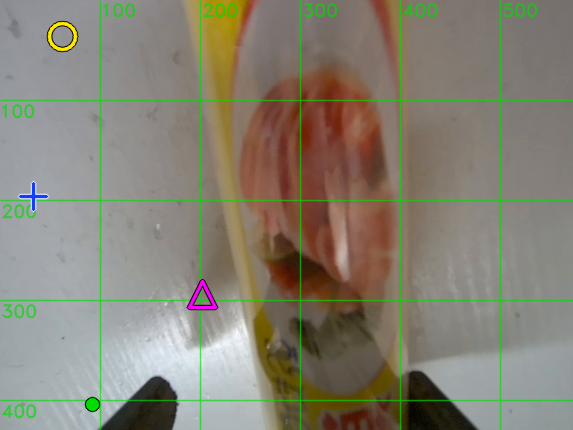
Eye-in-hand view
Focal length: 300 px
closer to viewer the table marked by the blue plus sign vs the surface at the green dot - the table marked by the blue plus sign
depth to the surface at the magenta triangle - 100 millimetres
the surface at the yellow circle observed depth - 79 millimetres
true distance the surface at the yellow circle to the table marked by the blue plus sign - 45 millimetres
